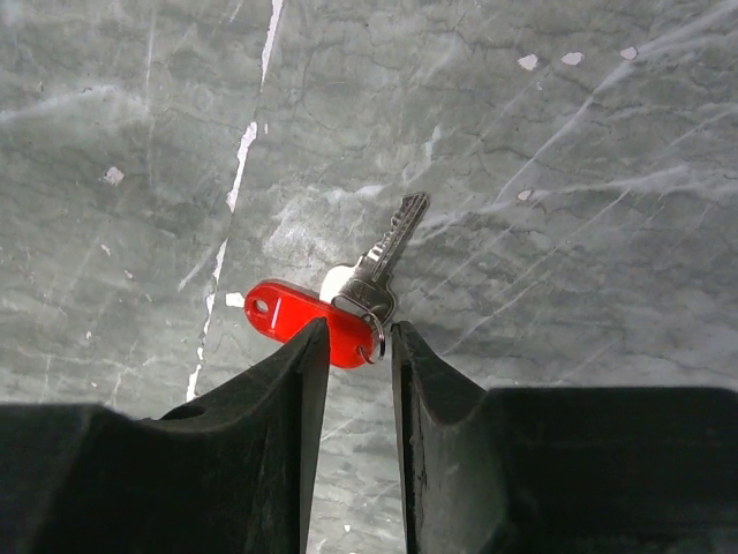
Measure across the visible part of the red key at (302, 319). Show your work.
Real span ≈ 4.9 cm
Edges: (247, 296), (372, 349)
Span in the image = √((372 - 247)² + (349 - 296)²) = 136 px
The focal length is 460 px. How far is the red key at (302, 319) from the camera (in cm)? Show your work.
Depth = focal length × real span / span in the image = 460 × 4.9 / 136 = 16.6 cm
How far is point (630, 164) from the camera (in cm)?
12.4
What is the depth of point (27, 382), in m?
0.21
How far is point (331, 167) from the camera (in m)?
0.14
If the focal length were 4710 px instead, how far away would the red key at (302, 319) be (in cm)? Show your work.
Depth = focal length × real span / span in the image = 4710 × 4.9 / 136 = 169.7 cm
